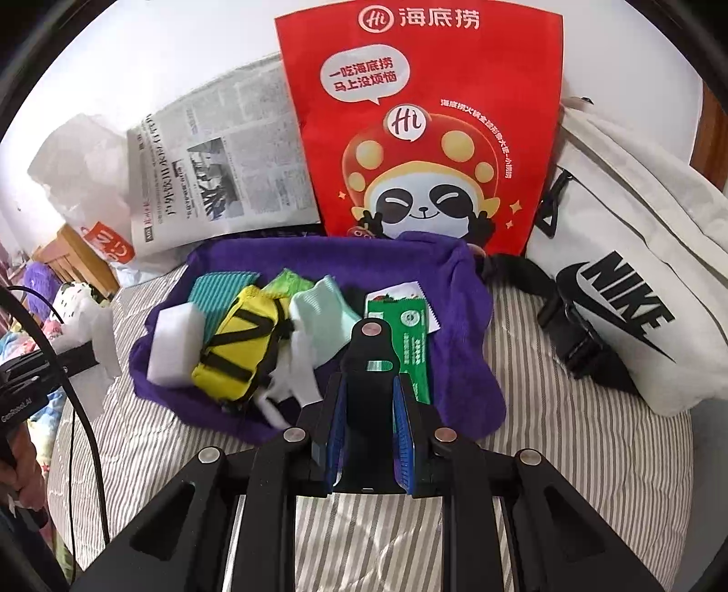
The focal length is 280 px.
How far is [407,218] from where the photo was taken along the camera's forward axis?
0.878 feet

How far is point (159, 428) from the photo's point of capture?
21.9cm

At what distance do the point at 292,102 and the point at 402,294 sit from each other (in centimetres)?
21.7

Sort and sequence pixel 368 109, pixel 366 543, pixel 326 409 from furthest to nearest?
pixel 368 109 > pixel 366 543 > pixel 326 409

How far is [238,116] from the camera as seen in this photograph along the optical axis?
21.1 centimetres

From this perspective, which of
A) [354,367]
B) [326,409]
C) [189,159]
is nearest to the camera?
[326,409]

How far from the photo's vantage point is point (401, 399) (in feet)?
0.33

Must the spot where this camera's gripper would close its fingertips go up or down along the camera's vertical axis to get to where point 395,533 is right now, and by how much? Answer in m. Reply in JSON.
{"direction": "down", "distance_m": 0.126}

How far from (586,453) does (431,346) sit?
17.7cm

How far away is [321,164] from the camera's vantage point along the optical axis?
0.25 m

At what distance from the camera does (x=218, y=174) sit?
0.27 meters

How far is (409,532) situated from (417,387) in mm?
116

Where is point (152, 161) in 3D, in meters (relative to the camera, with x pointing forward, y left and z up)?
(0.248, 0.291, 0.197)

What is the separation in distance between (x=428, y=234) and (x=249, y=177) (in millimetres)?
205

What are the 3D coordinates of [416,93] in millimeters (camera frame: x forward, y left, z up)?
(174, -37, 173)

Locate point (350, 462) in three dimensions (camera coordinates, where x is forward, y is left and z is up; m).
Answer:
(0.106, 0.008, -0.065)

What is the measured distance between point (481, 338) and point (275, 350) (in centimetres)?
16.5

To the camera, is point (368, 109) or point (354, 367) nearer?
point (354, 367)

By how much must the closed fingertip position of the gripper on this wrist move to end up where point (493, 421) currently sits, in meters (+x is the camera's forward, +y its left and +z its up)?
(0.043, -0.086, -0.042)

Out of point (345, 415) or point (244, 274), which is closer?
point (345, 415)

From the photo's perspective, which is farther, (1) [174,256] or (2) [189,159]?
(1) [174,256]

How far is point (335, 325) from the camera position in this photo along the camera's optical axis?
24.7cm

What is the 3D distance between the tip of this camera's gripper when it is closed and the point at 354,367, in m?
0.01

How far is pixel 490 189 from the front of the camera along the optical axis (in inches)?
8.65

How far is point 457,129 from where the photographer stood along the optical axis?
18.7cm

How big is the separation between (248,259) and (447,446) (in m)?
0.32

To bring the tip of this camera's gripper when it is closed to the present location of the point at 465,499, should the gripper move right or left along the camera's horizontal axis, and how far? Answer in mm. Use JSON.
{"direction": "right", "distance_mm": 22}
